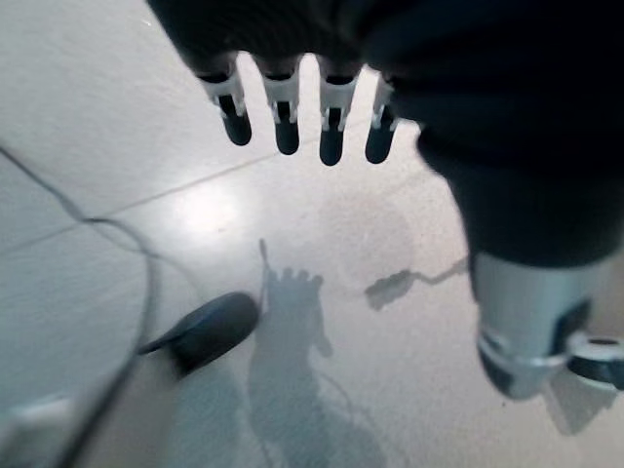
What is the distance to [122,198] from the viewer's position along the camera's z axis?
1.434ft

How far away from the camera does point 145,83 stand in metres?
0.467

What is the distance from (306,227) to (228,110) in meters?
0.340

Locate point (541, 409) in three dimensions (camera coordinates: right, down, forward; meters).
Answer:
(0.365, 0.261, 0.500)

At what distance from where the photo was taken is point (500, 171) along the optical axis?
8.1 centimetres

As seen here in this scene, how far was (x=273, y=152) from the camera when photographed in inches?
19.41

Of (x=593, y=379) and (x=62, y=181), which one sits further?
(x=593, y=379)

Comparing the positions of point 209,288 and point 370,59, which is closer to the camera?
point 370,59

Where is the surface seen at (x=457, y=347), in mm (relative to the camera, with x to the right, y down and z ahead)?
(223, 155, 492)

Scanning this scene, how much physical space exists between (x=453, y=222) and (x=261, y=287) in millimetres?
346

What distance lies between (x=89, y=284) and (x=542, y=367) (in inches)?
19.53

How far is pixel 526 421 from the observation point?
491 mm

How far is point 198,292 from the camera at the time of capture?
0.436 meters

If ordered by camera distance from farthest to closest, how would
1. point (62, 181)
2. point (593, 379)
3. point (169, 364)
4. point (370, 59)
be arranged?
point (593, 379)
point (62, 181)
point (169, 364)
point (370, 59)

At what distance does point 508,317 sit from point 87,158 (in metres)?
0.536

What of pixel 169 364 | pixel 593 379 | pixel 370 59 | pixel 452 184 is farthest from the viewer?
pixel 593 379

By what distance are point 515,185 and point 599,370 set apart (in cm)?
59.9

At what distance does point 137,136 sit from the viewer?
0.454 m

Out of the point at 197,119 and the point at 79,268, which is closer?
the point at 79,268

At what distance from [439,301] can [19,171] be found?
0.642 metres

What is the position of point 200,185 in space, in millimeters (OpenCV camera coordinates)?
(-178, -98, 461)

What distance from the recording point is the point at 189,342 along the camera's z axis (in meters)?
0.391

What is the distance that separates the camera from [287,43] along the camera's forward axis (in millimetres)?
79
